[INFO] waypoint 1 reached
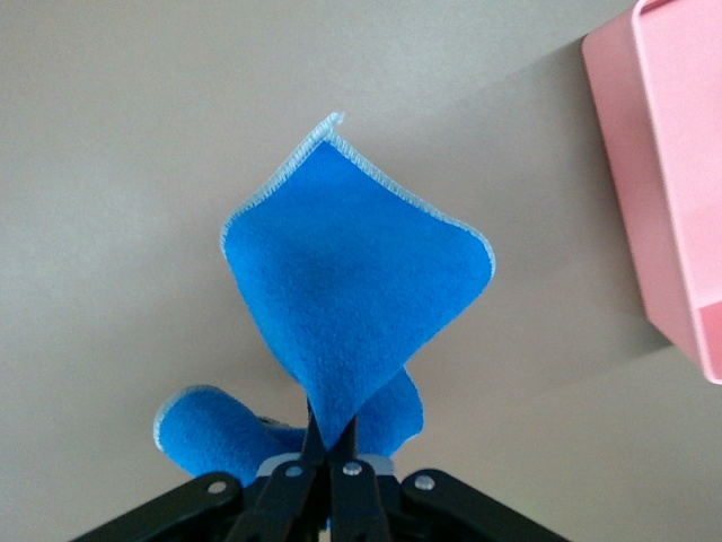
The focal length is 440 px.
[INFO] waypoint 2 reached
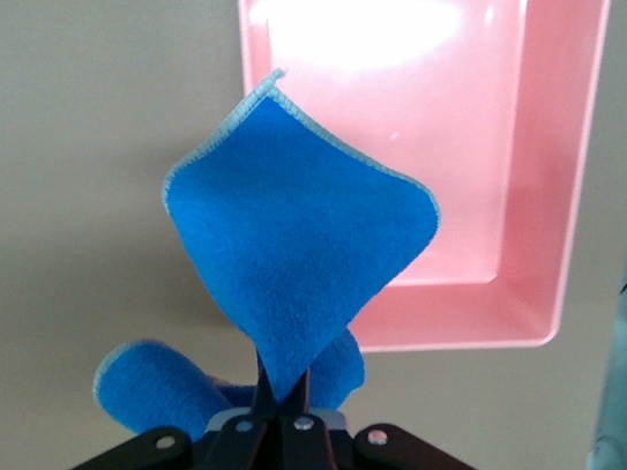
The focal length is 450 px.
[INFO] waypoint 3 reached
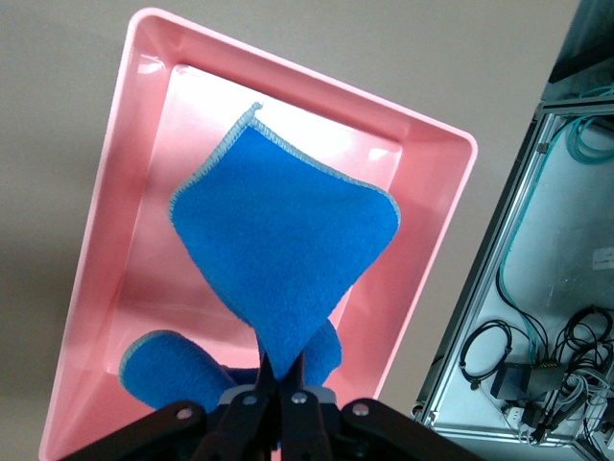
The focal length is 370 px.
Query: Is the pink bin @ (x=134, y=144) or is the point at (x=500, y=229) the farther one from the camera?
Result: the point at (x=500, y=229)
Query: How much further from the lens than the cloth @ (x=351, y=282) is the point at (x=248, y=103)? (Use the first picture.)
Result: 0.233 m
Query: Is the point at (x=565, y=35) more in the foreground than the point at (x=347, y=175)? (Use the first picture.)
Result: nope
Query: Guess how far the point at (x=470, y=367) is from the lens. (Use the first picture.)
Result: 0.492 m
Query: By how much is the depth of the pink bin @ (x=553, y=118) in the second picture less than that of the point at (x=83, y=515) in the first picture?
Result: 0.231 m
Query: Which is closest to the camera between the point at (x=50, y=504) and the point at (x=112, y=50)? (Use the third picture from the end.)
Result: the point at (x=112, y=50)
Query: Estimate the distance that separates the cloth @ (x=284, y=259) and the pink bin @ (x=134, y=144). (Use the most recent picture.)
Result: 0.175 m
